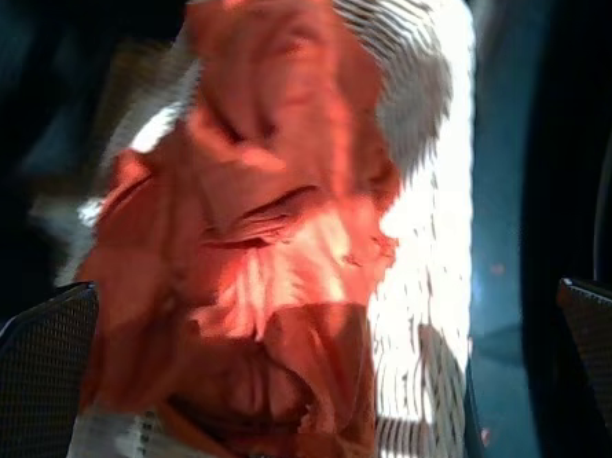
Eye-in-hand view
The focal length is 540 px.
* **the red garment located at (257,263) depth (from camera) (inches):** 8.5
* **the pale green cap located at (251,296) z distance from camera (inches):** Pale green cap not found.
